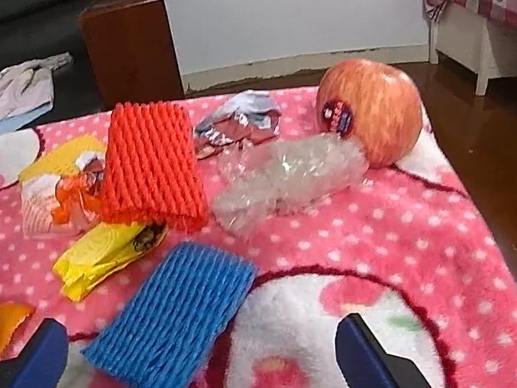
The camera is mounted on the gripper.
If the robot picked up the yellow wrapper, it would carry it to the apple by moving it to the right in the frame.
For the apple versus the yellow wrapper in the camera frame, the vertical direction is up.
